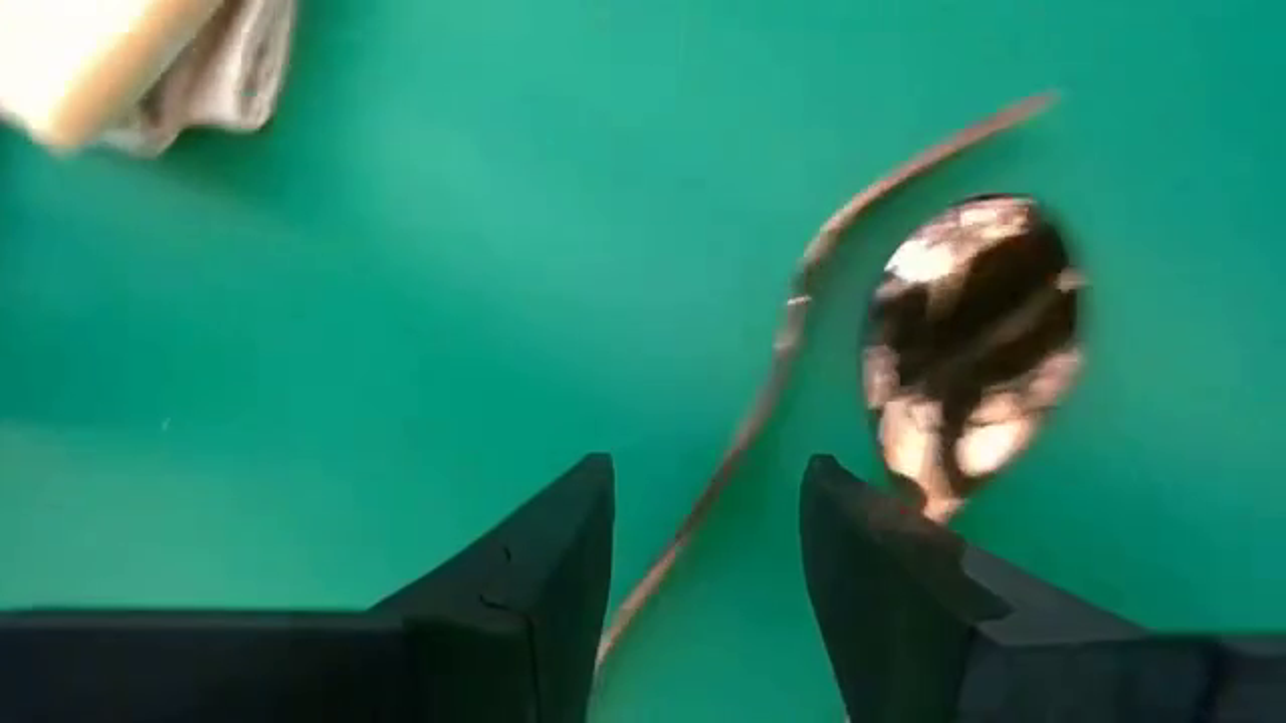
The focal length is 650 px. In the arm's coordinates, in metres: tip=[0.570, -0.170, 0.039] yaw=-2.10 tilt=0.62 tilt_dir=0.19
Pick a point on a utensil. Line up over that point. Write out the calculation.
Utensil: at (754, 410)
Spot straight below the gripper: (759, 464)
Error right in the picture ≈ -0.002 m
Error up in the picture ≈ 0.011 m
Picture right, in the arm's axes = (cos(yaw), sin(yaw)) = (cos(-2.10), sin(-2.10)) = (-0.505, -0.863)
Picture up, in the arm's axes = (-sin(yaw), cos(yaw)) = (0.863, -0.505)
Move = error right × picture right + error up × picture up = -0.002 × (-0.505, -0.863) + 0.011 × (0.863, -0.505) = (0.011, -0.004) m
New position = tip + move = (0.570, -0.170) + (0.011, -0.004) = (0.581, -0.174) m
Distance to move = √(0.011² + (-0.004)²) = 0.012 m
Lined up to begin with (within 0.02 m)? 0.012 < 0.02, so yes
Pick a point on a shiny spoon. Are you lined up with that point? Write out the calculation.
Shiny spoon: at (975, 342)
Spot straight below the gripper: (759, 464)
Error right in the picture ≈ 0.041 m
Error up in the picture ≈ 0.023 m
Picture right, in the arm's axes = (cos(yaw), sin(yaw)) = (cos(-2.10), sin(-2.10)) = (-0.505, -0.863)
Picture up, in the arm's axes = (-sin(yaw), cos(yaw)) = (0.863, -0.505)
Move = error right × picture right + error up × picture up = 0.041 × (-0.505, -0.863) + 0.023 × (0.863, -0.505) = (-0.001, -0.047) m
New position = tip + move = (0.570, -0.170) + (-0.001, -0.047) = (0.569, -0.217) m
Distance to move = √((-0.001)² + (-0.047)²) = 0.047 m
Lined up (within 0.02 m)? 0.047 ≥ 0.02, so no
